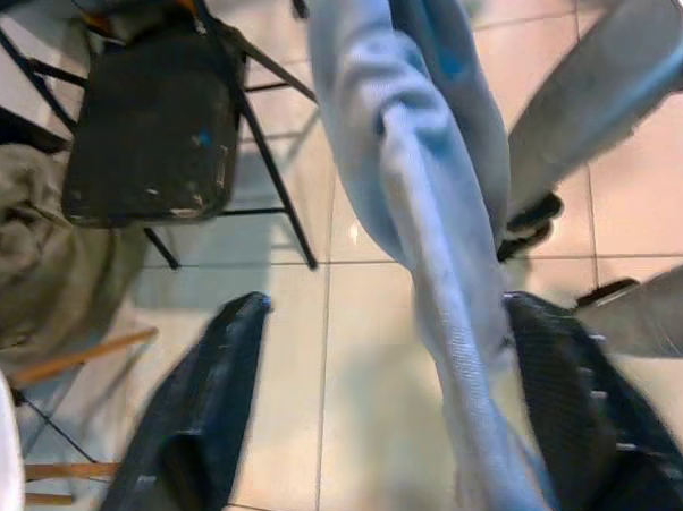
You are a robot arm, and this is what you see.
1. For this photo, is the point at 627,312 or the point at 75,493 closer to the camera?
the point at 627,312
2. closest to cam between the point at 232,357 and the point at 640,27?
the point at 232,357
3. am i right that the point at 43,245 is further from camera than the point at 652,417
yes
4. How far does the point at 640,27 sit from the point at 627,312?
0.301 m
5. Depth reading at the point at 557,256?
0.944 m
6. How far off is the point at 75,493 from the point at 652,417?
1.343 m
